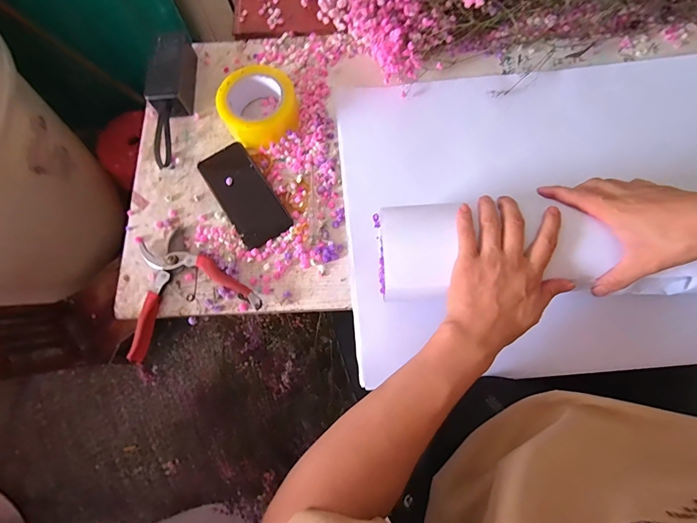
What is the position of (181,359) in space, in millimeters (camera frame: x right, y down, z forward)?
(-513, 300, 1068)

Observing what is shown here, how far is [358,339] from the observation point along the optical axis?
0.455 metres

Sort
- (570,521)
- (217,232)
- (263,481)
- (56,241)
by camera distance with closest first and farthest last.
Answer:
(570,521)
(217,232)
(263,481)
(56,241)

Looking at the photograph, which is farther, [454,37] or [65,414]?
[65,414]

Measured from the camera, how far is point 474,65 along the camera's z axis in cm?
57.2

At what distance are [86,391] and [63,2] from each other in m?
1.032

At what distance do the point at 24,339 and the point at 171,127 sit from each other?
65.2 cm

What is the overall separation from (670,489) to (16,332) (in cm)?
113.2

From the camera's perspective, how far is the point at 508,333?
13.04 inches

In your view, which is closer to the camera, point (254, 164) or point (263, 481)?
point (254, 164)

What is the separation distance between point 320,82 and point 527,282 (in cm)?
44.9

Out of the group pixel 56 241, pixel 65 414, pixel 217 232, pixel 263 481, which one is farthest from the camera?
pixel 65 414

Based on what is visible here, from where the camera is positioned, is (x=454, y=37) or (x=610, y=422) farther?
(x=454, y=37)

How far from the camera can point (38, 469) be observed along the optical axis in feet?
3.340

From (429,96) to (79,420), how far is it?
1255 mm

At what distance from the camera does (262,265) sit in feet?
1.590

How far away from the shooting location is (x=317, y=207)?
0.511 metres

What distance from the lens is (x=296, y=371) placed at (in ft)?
2.746

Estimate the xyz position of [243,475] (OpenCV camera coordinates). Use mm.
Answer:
(-246, 503, 817)

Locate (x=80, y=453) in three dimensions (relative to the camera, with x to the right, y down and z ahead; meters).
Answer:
(-0.767, 0.550, 0.995)

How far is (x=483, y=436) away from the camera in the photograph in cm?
35.6

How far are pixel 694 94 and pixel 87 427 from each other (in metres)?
1.574

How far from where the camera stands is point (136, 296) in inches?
19.11
